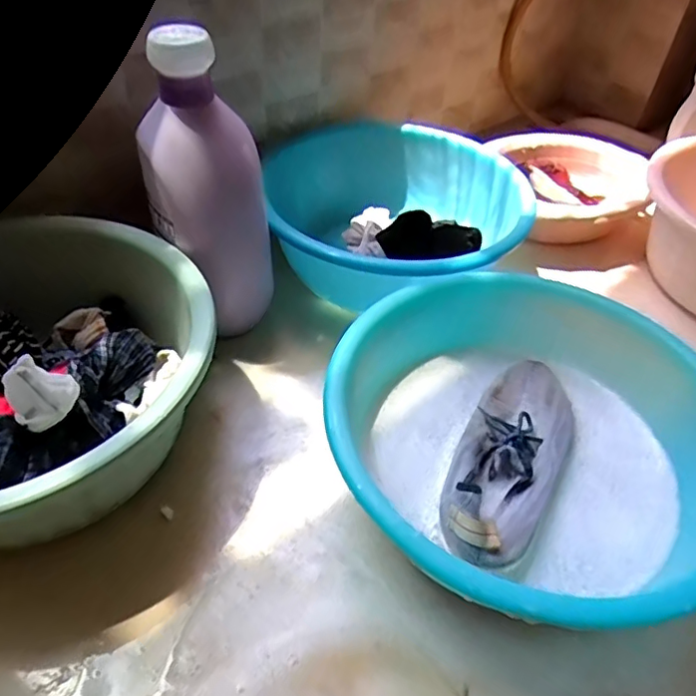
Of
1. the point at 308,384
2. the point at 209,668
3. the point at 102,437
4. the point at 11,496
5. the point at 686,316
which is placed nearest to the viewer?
the point at 11,496

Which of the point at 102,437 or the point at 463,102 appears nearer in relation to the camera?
the point at 102,437

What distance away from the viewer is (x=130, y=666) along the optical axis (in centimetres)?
46.4

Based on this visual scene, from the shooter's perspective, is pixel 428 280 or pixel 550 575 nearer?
pixel 550 575

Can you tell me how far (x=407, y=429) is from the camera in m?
0.603

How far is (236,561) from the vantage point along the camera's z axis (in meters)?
0.540

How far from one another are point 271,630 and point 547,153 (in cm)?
85.1

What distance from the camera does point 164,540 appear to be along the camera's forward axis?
0.556 m

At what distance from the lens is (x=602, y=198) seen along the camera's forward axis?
36.84 inches

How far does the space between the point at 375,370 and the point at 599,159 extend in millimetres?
632

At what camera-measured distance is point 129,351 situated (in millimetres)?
593

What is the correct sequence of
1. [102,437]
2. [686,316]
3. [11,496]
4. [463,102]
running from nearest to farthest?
1. [11,496]
2. [102,437]
3. [686,316]
4. [463,102]

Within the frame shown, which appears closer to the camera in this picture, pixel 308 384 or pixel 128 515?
pixel 128 515

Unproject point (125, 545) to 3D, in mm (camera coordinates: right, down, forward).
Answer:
(-211, 187, 547)

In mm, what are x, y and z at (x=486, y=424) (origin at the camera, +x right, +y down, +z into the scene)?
(142, 78, 595)

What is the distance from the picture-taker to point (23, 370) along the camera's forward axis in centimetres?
46.5

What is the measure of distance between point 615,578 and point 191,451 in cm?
42.9

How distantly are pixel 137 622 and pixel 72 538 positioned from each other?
0.105 meters

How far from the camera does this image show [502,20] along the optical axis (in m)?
0.994

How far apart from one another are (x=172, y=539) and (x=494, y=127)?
1007 millimetres

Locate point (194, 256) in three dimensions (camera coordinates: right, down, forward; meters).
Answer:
(-0.168, -0.100, 0.635)

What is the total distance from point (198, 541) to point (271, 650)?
0.412 ft

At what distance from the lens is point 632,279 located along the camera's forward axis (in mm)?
881
